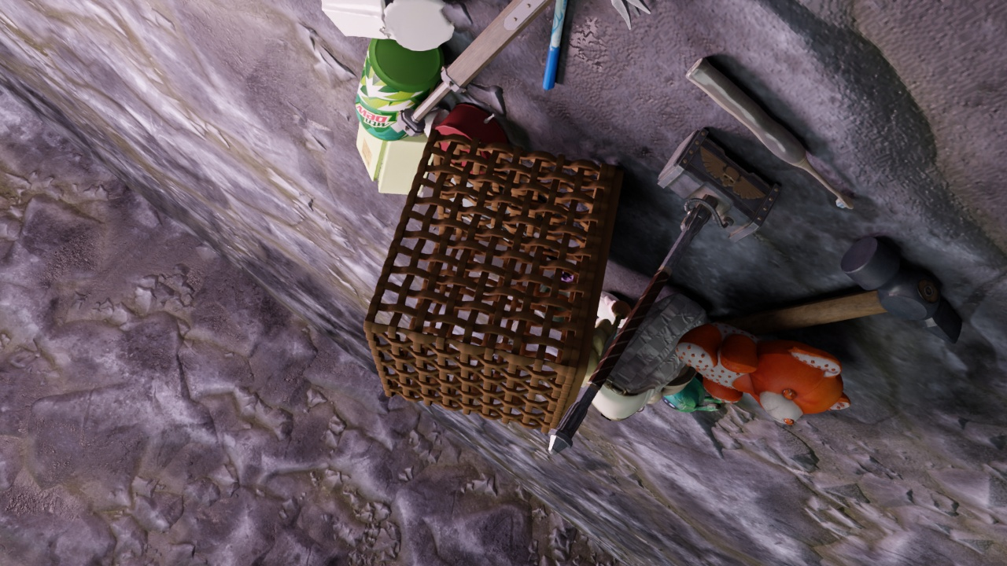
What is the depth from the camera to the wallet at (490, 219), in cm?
97.3
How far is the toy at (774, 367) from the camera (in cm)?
81.1
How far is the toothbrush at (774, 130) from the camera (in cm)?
60.6
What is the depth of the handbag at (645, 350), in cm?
91.9
